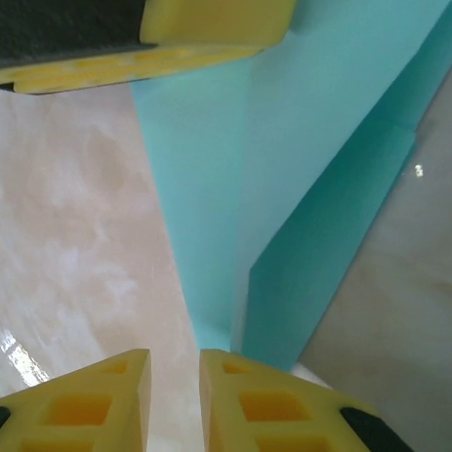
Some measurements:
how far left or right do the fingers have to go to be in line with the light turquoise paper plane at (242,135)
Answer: right: 17 millimetres
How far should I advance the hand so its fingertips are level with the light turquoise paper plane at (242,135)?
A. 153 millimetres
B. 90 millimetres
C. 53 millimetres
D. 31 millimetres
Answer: D.
